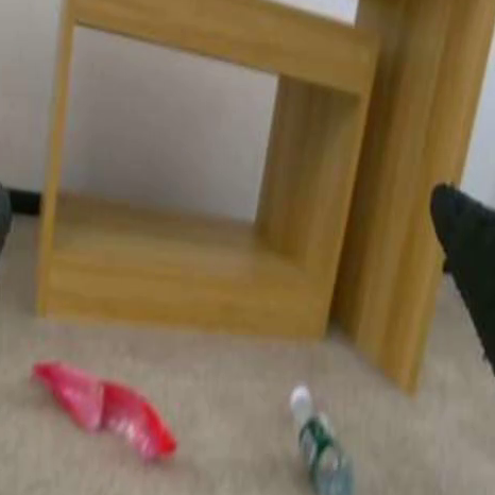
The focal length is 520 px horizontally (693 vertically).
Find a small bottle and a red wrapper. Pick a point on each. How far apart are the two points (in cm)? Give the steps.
Small bottle: pixel (321, 451), depth ~ 65.9 cm
Red wrapper: pixel (104, 407), depth ~ 68.2 cm
Gap across the image ~ 28.4 cm
Depth gap = 68.2 - 65.9 = 2.3 cm
Total distance = sqrt(gap across the image**2 + depth gap**2) = sqrt(28.4**2 + 2.3**2) = 28.5 cm
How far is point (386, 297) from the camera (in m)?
1.019
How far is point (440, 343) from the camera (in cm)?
121.8
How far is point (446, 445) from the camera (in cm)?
84.5
